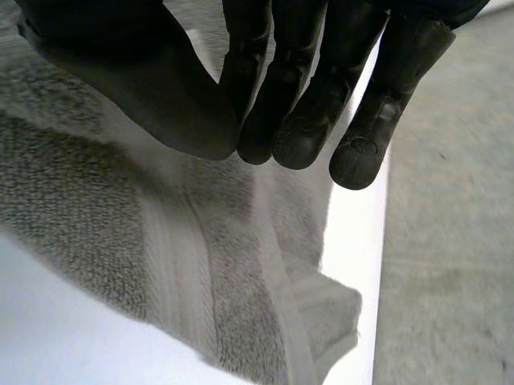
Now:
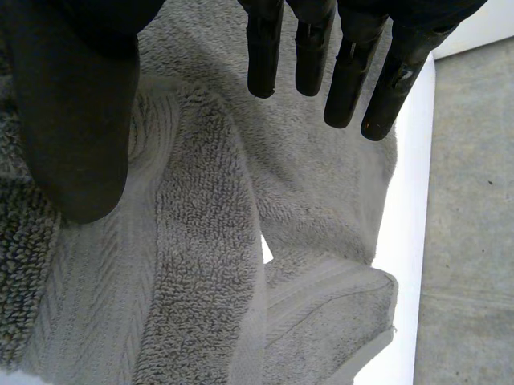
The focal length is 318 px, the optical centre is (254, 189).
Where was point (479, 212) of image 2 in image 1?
[432, 184]
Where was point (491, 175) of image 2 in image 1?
[443, 149]
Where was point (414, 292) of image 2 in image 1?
[376, 259]
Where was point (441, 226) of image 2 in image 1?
[400, 199]
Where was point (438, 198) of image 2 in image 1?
[397, 173]
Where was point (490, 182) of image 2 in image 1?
[442, 156]
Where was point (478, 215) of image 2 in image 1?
[432, 186]
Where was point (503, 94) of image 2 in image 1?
[454, 74]
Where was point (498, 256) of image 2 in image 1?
[448, 222]
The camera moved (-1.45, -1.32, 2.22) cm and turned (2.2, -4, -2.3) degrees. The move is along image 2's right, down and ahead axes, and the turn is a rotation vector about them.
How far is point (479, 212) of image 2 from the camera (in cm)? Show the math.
In image 1: (432, 184)
Lens distortion: small
Corrected for the turn = (432, 184) rotated by (-2.2, 4, 2.3) degrees = (462, 204)
Shift in x = 462 − 479 = -17 px
Pixels from centre = 462 − 254 = 208 px
Depth = (focal length × move right − pixels from centre × move ahead) / shift = (318 × (-1.45) − 208 × 2.22) / (-17) = (-461.1 − 461.76) / (-17) = -922.86 / (-17) = 54.3 cm
